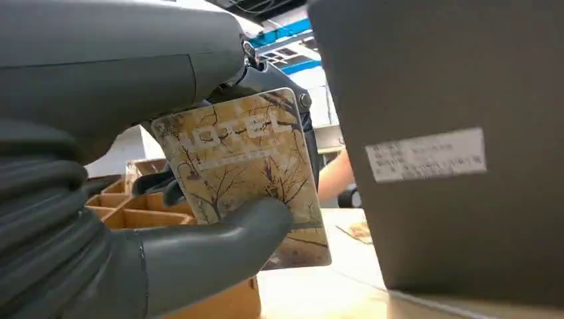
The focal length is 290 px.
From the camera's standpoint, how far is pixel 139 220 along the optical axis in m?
0.23
